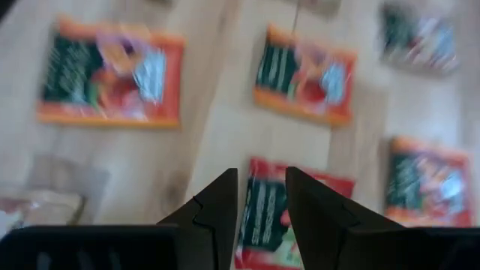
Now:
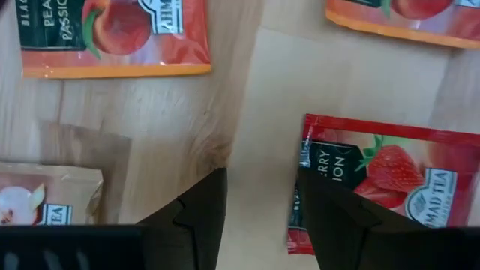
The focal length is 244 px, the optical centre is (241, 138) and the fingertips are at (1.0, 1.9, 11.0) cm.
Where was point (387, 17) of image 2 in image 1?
[291, 102]
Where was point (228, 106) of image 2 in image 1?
[188, 151]
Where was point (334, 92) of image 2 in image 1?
[262, 146]
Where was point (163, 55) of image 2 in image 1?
[146, 114]
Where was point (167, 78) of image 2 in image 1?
[146, 129]
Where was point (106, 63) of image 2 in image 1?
[103, 115]
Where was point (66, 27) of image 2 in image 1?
[77, 88]
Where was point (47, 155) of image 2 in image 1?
[35, 182]
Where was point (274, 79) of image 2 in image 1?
[222, 135]
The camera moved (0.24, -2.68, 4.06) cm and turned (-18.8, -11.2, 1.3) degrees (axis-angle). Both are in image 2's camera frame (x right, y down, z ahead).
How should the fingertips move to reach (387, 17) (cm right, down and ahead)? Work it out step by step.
Same point in image 1: (291, 102)
Lens distortion: small
Without the rotation = (291, 102) rotated by (18.8, 11.2, -1.3) degrees = (351, 5)
Shift in x = 351 − 387 = -36 px
Pixels from centre = 351 − 241 = 110 px
Depth = (focal length × move right − pixels from centre × move ahead) / shift = (244 × 0.24 − 110 × 4.06) / (-36) = (58.56 − 446.6) / (-36) = -388.04 / (-36) = 10.8 cm
Right of the camera = (x − centre x) × depth / focal length = (387 − 241) × 10.8 / 244 = 6.5 cm
Down from the camera = (y − centre y) × depth / focal length = (17 − 138) × 10.8 / 244 = -5.4 cm
Offset = (right, down, depth) − fingertips = (6.5, -5.4, 10.8) − (1.0, 1.9, 11.0) = (5.5, -7.3, -0.2) cm
Would the fingertips close on that exact spot? no
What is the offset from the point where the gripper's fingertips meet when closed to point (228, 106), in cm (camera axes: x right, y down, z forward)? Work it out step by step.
Same point in image 1: (188, 151)
Lens distortion: small
Without the rotation = (188, 151) rotated by (18.8, 11.2, -1.3) degrees = (235, 70)
Shift in y = 70 − 106 = -36 px
Pixels from centre = 70 − 138 = -68 px
Depth = (focal length × move down − pixels from centre × move ahead) / shift = (244 × (-2.68) − (-68) × 4.06) / (-36) = (-653.92 − (-276.08)) / (-36) = -377.84 / (-36) = 10.5 cm
Right of the camera = (x − centre x) × depth / focal length = (228 − 241) × 10.5 / 244 = -0.6 cm
Down from the camera = (y − centre y) × depth / focal length = (106 − 138) × 10.5 / 244 = -1.4 cm
Offset = (right, down, depth) − fingertips = (-0.6, -1.4, 10.5) − (1.0, 1.9, 11.0) = (-1.6, -3.3, -0.5) cm
Would the fingertips close on that exact spot? no
